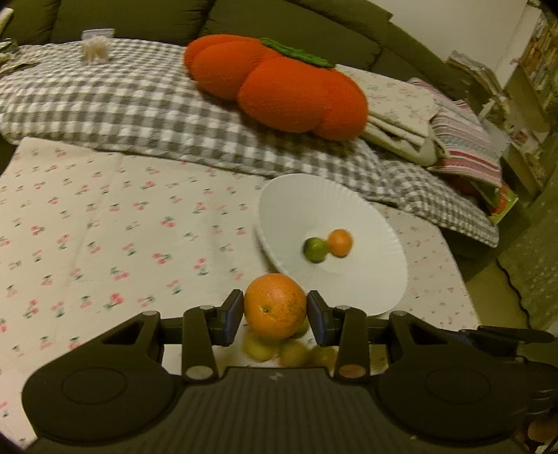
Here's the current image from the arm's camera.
the white plate at x=377, y=279 further from lens than the surface at x=352, y=53
(yes/no)
Answer:
No
the surface at x=312, y=138 further from lens than the surface at x=379, y=61
(yes/no)
Answer:
No
the surface at x=201, y=349 further from lens than the surface at x=143, y=70
(yes/no)
Answer:
No
the surface at x=469, y=71 further from lens than the surface at x=445, y=143
(yes/no)
Answer:
Yes
What's the as-the-crow-flies distance from the white plate at x=377, y=279 to the surface at x=379, y=61? Report lengths in centimetres.
Answer:
About 84.9 centimeters
